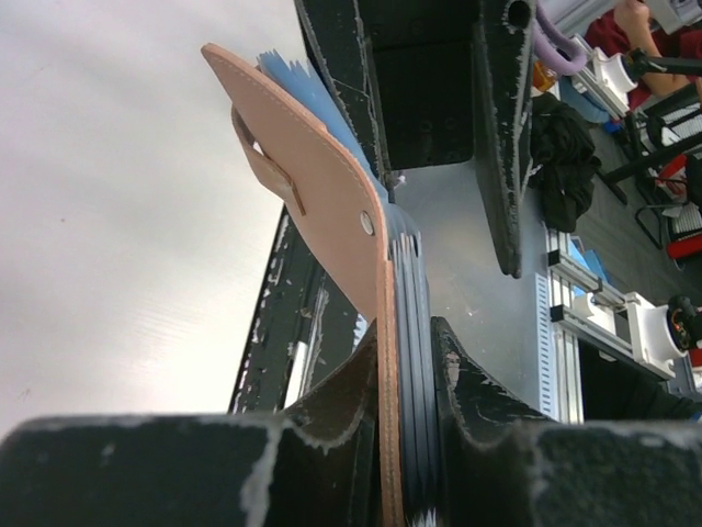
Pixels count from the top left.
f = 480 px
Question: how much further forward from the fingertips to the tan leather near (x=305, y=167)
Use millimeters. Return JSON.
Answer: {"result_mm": 23}

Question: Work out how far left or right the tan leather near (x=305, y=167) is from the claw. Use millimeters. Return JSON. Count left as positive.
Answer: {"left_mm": 29}

